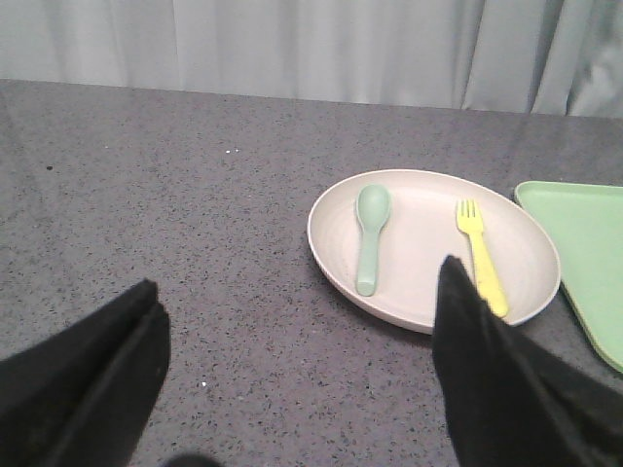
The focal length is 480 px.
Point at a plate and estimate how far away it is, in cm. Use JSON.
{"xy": [421, 233], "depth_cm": 48.1}
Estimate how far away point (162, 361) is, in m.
0.10
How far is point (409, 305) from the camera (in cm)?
40.3
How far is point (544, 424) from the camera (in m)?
0.07
